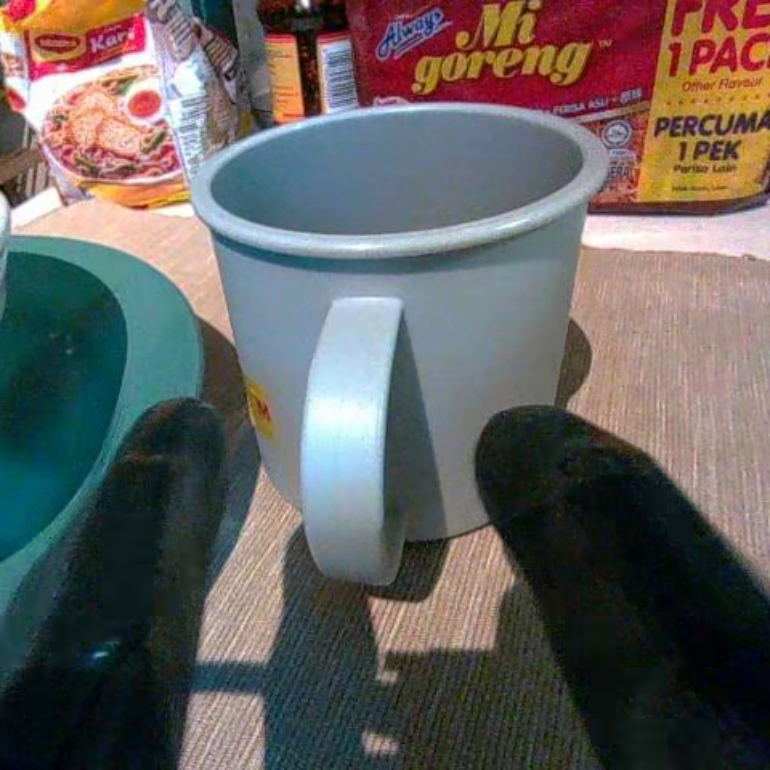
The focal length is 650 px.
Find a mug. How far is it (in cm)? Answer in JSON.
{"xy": [397, 307], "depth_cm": 10.6}
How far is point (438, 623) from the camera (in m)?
0.131
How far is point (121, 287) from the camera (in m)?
0.202
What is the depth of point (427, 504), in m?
0.136
